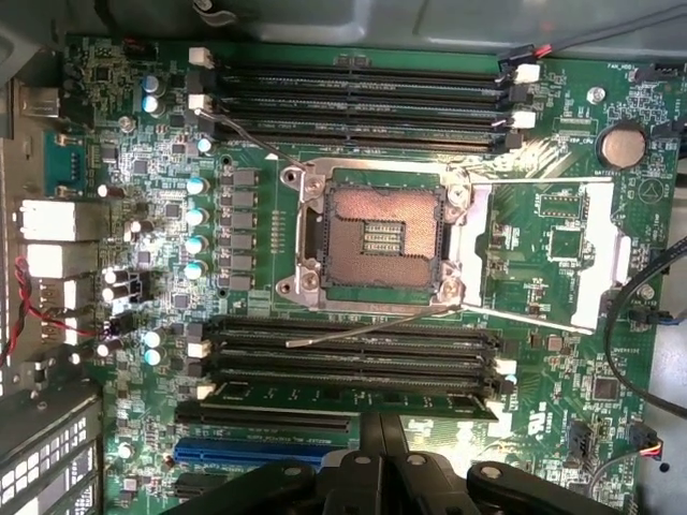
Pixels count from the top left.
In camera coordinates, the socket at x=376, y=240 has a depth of 21.3 centimetres.
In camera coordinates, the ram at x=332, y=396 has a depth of 20.6 centimetres.
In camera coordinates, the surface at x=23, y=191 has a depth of 18.7 centimetres.
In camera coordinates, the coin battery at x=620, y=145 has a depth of 20.2 centimetres.
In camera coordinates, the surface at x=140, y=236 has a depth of 21.5 centimetres.
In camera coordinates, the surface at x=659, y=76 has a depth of 20.0 centimetres.
